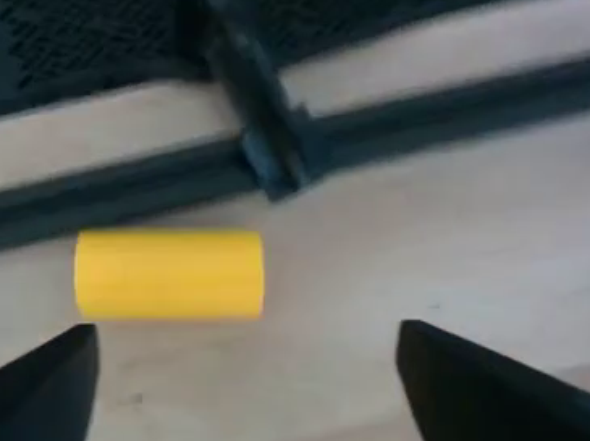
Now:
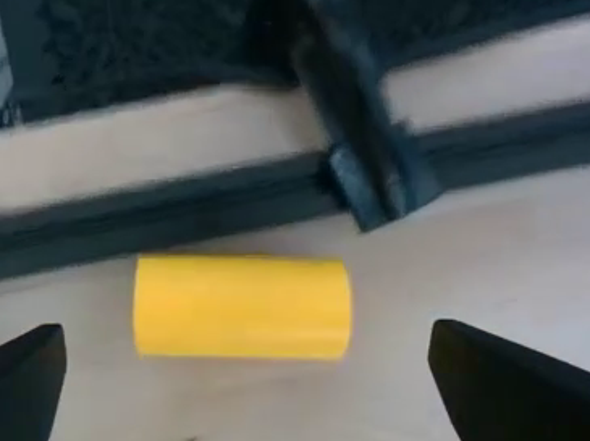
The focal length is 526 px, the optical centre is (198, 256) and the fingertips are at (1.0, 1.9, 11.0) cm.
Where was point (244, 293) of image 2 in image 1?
[168, 261]
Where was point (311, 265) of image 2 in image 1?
[230, 237]
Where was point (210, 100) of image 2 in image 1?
[144, 94]
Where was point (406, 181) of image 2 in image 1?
[304, 159]
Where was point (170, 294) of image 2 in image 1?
[109, 267]
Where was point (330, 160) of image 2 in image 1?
[242, 143]
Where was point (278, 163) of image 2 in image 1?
[198, 147]
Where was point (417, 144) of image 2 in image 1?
[317, 126]
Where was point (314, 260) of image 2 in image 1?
[232, 232]
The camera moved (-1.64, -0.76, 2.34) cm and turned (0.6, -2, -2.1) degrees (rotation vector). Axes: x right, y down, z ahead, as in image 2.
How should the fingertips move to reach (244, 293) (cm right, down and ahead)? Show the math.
In image 1: (168, 261)
Lens distortion: small
Corrected for the turn = (168, 261) rotated by (-0.6, 2, 2.1) degrees = (186, 266)
Parallax in x = 186 − 244 = -58 px
Pixels from centre = 186 − 198 = -12 px
Depth = (focal length × move right − pixels from centre × move ahead) / parallax = (526 × (-1.64) − (-12) × 2.34) / (-58) = (-862.64 − (-28.08)) / (-58) = -834.56 / (-58) = 14.4 cm
Right of the camera = (x − centre x) × depth / focal length = (244 − 198) × 14.4 / 526 = 1.3 cm
Down from the camera = (y − centre y) × depth / focal length = (293 − 256) × 14.4 / 526 = 1.0 cm
From the fingertips = (right, down, depth) − fingertips = (1.3, 1.0, 14.4) − (1.0, 1.9, 11.0) = (0.3, -0.9, 3.4) cm
Between the fingers? no
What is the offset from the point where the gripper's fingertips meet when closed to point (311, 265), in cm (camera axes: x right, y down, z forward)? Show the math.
In image 1: (230, 237)
Lens distortion: small
Corrected for the turn = (230, 237) rotated by (-0.6, 2, 2.1) degrees = (249, 244)
Parallax in x = 249 − 311 = -62 px
Pixels from centre = 249 − 198 = 51 px
Depth = (focal length × move right − pixels from centre × move ahead) / parallax = (526 × (-1.64) − 51 × 2.34) / (-62) = (-862.64 − 119.34) / (-62) = -981.98 / (-62) = 15.8 cm
Right of the camera = (x − centre x) × depth / focal length = (311 − 198) × 15.8 / 526 = 3.4 cm
Down from the camera = (y − centre y) × depth / focal length = (265 − 256) × 15.8 / 526 = 0.3 cm
From the fingertips = (right, down, depth) − fingertips = (3.4, 0.3, 15.8) − (1.0, 1.9, 11.0) = (2.4, -1.6, 4.8) cm
Between the fingers? no
